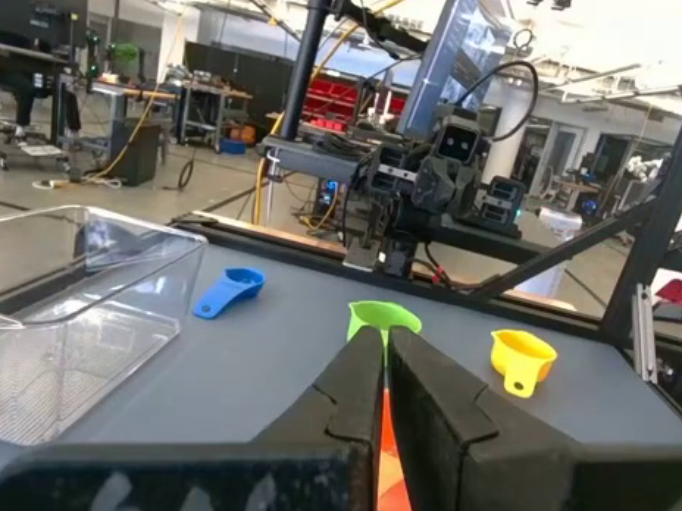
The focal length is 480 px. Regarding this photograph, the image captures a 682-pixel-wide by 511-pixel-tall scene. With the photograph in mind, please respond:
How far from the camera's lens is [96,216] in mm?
483

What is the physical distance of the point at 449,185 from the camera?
0.57 metres

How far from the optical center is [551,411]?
0.51 m

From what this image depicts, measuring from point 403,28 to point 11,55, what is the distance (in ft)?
11.92

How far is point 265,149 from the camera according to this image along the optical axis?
1210mm

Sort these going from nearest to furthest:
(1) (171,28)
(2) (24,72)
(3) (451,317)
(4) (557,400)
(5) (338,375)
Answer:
(5) (338,375)
(4) (557,400)
(3) (451,317)
(2) (24,72)
(1) (171,28)

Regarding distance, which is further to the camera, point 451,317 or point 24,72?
point 24,72

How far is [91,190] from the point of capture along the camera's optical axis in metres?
3.83

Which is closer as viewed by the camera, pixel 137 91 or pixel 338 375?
pixel 338 375

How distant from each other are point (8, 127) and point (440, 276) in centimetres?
460.6

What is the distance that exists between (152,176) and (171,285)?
14.835 ft

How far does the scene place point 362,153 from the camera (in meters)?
1.18

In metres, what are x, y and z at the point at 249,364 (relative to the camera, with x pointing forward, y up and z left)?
(0.458, -0.106, 0.089)

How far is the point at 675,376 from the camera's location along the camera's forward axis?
760 mm

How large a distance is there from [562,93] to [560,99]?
0.05 metres

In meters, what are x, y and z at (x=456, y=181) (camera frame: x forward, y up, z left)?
(0.590, 0.091, -0.142)

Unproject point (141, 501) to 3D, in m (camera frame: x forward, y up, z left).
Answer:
(0.036, -0.019, 0.015)

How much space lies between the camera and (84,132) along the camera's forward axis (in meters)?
4.43

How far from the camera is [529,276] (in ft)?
2.57

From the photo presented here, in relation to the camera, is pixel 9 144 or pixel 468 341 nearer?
pixel 468 341

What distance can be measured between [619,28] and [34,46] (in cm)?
470.9

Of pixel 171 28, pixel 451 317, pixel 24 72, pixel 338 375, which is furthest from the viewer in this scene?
pixel 171 28

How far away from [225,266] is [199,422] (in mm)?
341
